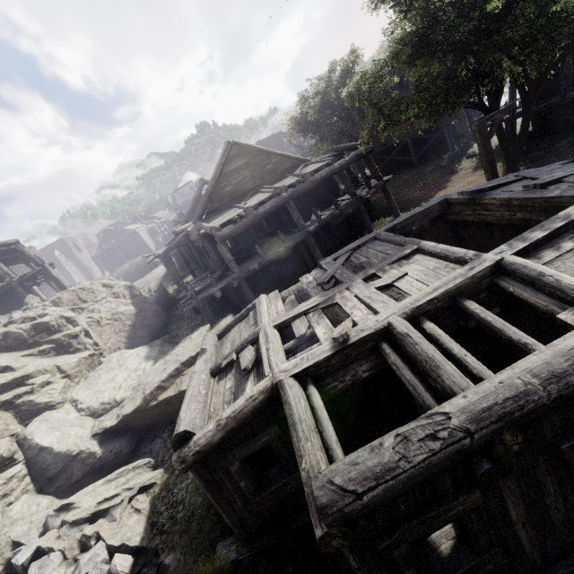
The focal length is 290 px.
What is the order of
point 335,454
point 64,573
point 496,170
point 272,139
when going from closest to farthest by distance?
1. point 335,454
2. point 64,573
3. point 496,170
4. point 272,139

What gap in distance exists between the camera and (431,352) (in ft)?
13.9

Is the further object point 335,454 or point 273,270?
point 273,270

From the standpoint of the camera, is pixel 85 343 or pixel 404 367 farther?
pixel 85 343

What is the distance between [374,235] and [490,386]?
6.77m

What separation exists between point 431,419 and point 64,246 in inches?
3180

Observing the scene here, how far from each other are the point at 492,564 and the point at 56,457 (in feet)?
39.4

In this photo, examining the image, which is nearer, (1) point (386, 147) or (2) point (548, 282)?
(2) point (548, 282)

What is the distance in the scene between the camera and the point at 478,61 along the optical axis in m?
12.1

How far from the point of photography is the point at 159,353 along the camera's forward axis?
14.7m

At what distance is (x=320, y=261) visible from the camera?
385 inches

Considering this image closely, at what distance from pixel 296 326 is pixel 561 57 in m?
16.9

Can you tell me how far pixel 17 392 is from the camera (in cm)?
1090

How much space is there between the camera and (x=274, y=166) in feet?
58.5

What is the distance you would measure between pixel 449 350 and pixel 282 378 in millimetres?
2734

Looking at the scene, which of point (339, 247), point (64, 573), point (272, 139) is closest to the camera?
point (64, 573)

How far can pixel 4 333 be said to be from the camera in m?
12.8

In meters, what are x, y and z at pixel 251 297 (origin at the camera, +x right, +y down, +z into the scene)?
(-1.84, 0.54, 14.93)

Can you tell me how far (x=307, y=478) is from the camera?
12.0 ft

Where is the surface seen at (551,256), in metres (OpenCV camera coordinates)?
(4.40, -0.52, 4.79)

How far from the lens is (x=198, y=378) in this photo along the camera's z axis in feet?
22.9

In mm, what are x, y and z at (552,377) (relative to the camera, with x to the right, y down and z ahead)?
(2874, 974, 3102)

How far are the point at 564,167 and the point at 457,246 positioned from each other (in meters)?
3.27
